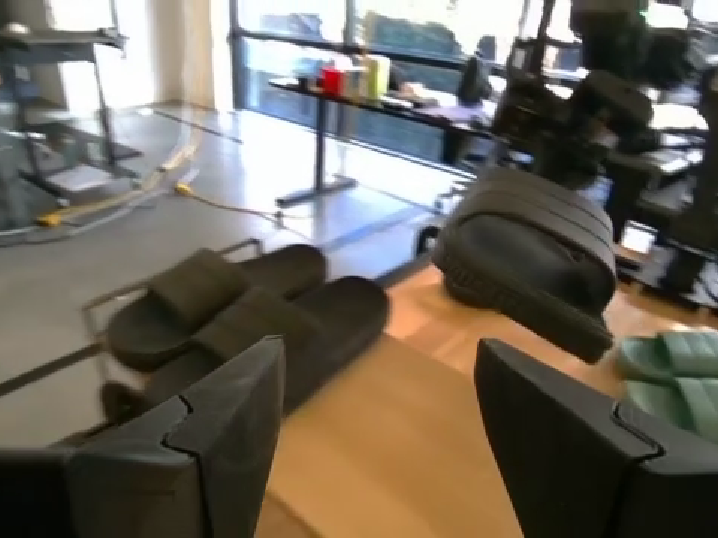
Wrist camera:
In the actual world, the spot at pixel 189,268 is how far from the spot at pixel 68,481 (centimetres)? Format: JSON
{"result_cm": 42.4}
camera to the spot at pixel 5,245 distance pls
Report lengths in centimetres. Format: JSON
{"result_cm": 244.7}
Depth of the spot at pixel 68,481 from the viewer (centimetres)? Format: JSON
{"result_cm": 3.4}
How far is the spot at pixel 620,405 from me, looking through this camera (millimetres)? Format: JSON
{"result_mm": 71}
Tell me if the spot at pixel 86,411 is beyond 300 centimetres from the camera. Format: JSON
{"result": false}
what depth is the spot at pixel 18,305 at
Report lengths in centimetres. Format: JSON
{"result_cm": 201.3}
